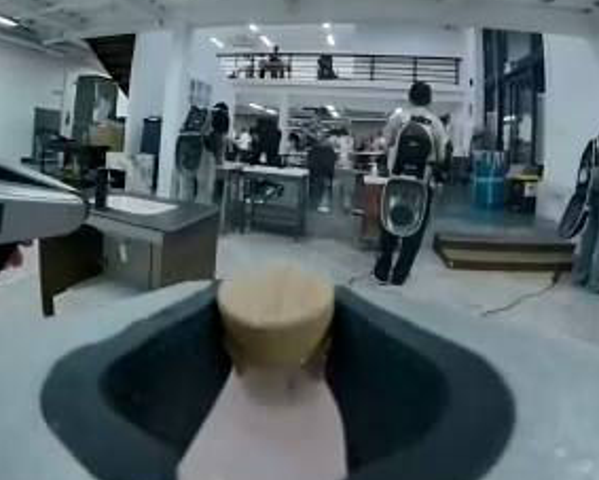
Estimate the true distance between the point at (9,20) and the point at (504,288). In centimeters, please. 714.5 cm.
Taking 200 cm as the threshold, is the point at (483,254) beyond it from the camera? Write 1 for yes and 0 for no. 1
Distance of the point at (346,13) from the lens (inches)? 126.5 in.
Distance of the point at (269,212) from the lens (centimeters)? 429.9 cm.
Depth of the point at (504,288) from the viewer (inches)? 107.7 in.
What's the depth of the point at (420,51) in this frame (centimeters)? 471.1 cm.
